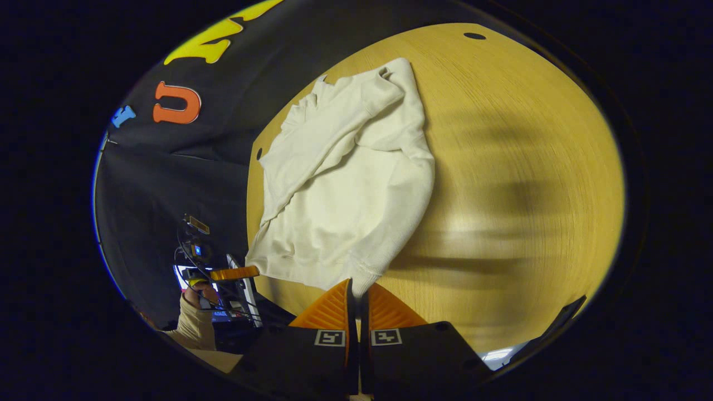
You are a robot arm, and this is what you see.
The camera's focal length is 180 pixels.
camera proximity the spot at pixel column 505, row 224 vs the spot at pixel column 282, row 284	The spot at pixel column 505, row 224
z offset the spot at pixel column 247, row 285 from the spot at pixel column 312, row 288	13.9 inches
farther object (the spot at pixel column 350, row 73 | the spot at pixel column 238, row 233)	The spot at pixel column 238, row 233
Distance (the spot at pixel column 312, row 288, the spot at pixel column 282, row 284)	6.1 inches
